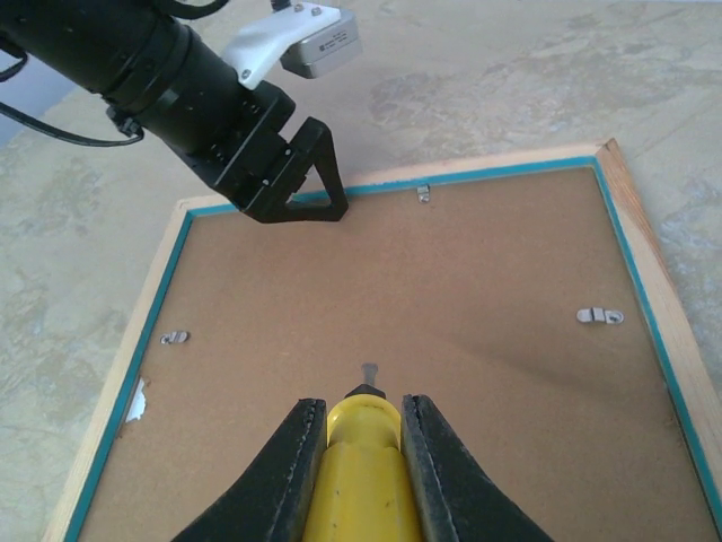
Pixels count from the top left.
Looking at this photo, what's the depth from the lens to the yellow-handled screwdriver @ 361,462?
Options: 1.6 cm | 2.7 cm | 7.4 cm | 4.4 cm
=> 7.4 cm
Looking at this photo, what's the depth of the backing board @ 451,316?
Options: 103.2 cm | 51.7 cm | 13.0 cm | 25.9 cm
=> 25.9 cm
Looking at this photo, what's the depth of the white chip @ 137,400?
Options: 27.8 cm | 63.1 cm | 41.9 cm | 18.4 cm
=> 27.8 cm
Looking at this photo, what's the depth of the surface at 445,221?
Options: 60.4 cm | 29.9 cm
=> 29.9 cm
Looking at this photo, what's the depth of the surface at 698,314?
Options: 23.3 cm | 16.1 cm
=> 23.3 cm
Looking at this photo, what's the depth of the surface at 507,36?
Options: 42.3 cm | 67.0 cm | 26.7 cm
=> 42.3 cm
